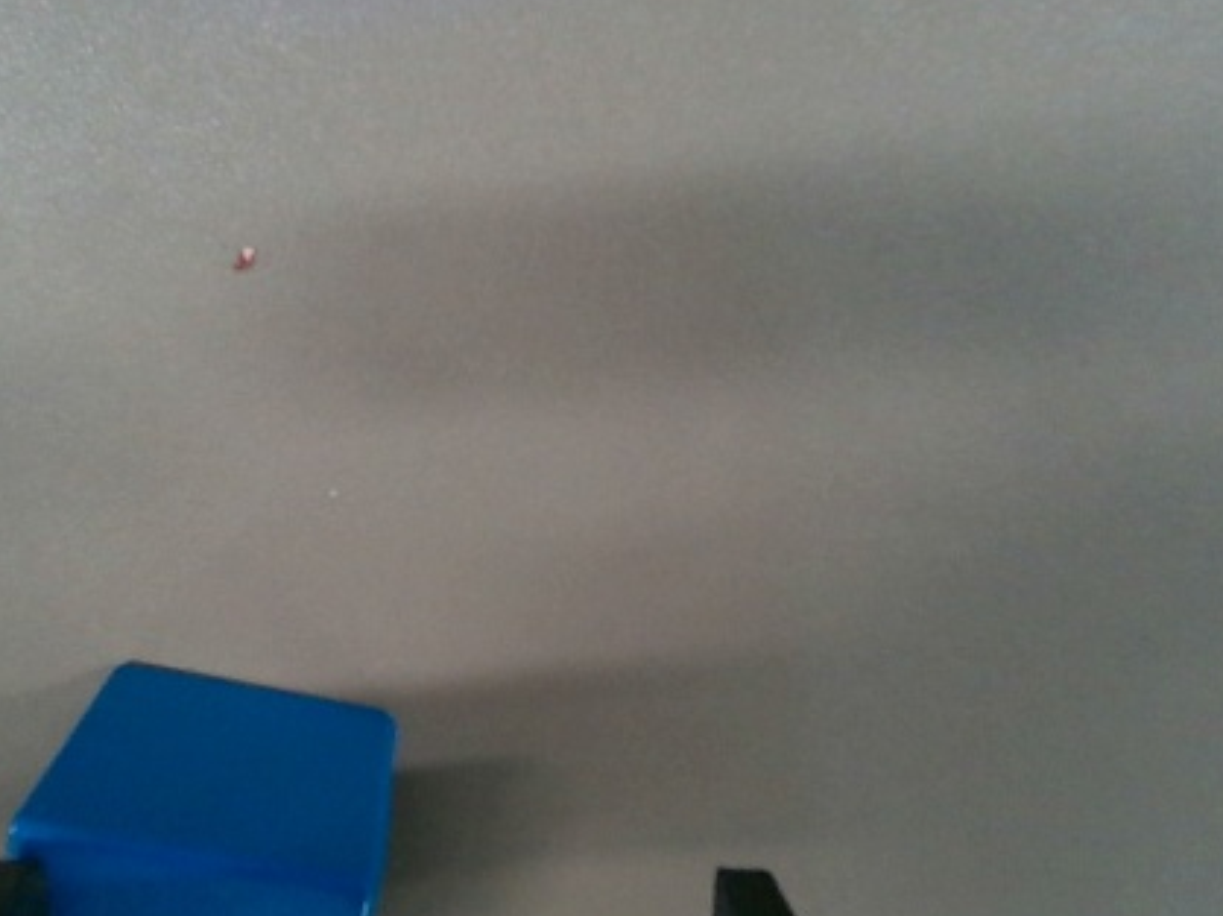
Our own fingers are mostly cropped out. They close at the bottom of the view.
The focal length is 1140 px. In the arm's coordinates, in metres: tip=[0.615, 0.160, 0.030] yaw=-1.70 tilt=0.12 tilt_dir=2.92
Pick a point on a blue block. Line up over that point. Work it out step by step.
Blue block: at (215, 908)
Spot straight below the gripper: (392, 896)
Error right in the picture ≈ -0.023 m
Error up in the picture ≈ 0.006 m
Picture right, in the arm's axes = (cos(yaw), sin(yaw)) = (cos(-1.70), sin(-1.70)) = (-0.129, -0.992)
Picture up, in the arm's axes = (-sin(yaw), cos(yaw)) = (0.992, -0.129)
Move = error right · picture right + error up · picture up = -0.023 · (-0.129, -0.992) + 0.006 · (0.992, -0.129) = (0.009, 0.022) m
Target = tip + move = (0.615, 0.160) + (0.009, 0.022) = (0.624, 0.182) m
Length of the move = √(0.009² + 0.022²) = 0.024 m
Lined up before moving (within 0.02 m)? 0.024 ≥ 0.02, so no
